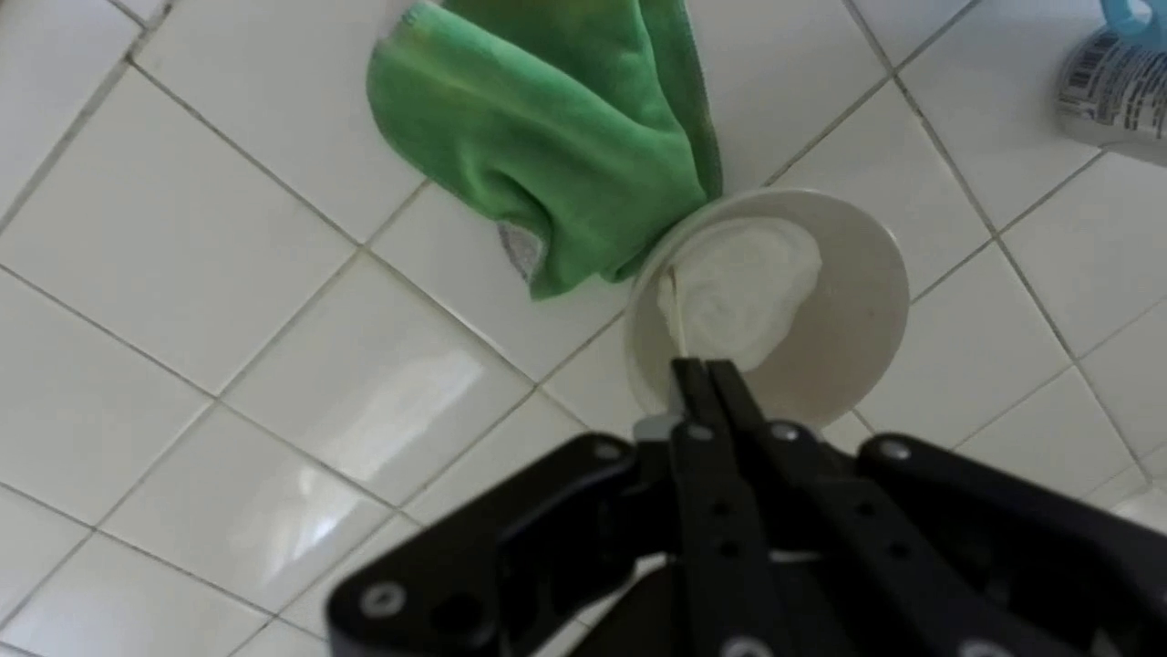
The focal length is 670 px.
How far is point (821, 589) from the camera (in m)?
0.090
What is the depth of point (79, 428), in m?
0.331
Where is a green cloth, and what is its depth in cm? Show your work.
Position in the image: (556, 137)
Opposite edges: (413, 165), (707, 102)
Span in the image = sqrt((707 - 413)^2 + (165 - 102)^2) = 301 px
Physical span: about 12.8 cm
Depth = focal length * physical span / span in the image = 670 * 12.8 / 301 = 28.5 cm
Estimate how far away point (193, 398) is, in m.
0.331
